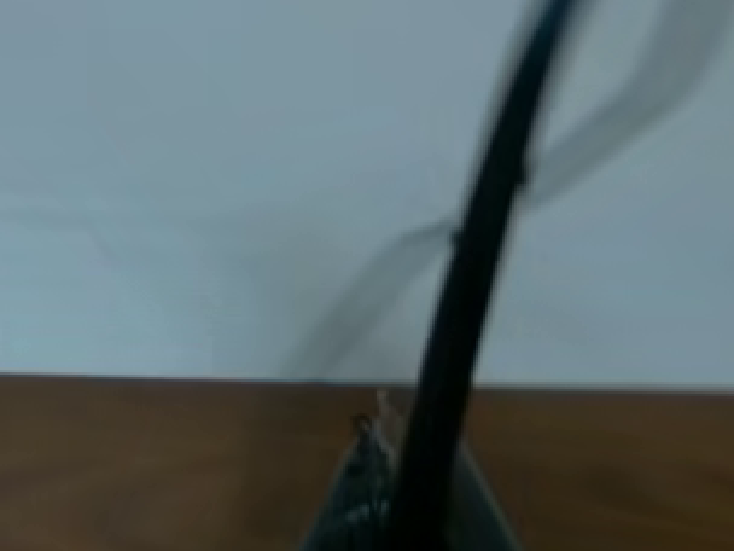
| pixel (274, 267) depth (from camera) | 49.0cm. |
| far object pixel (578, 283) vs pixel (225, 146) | Pixel (578, 283). |
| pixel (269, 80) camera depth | 40.4cm. |
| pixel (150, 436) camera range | 53.0cm. |
